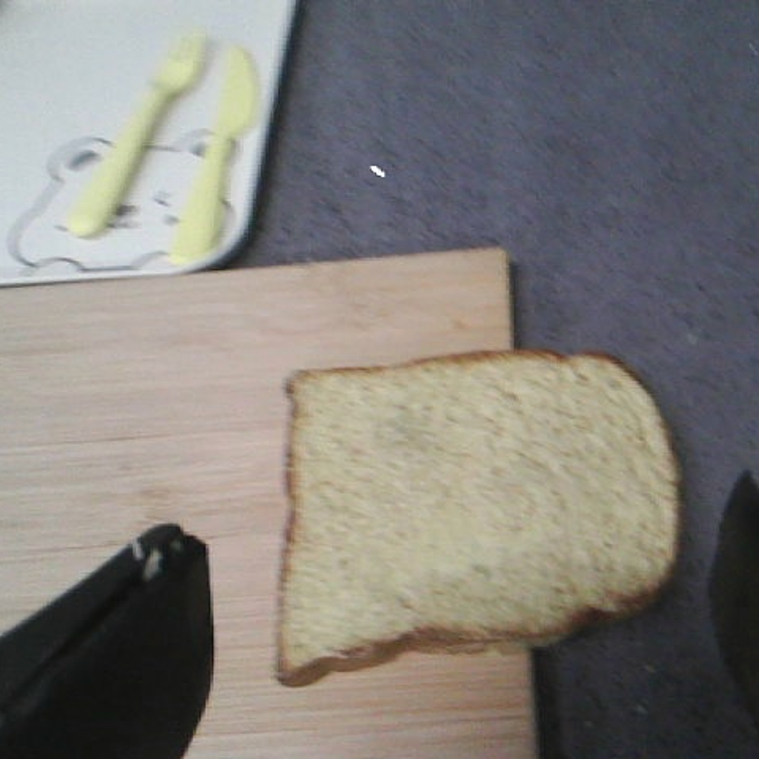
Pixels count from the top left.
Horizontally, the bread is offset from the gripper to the right.
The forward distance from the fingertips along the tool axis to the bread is 14.9 cm.
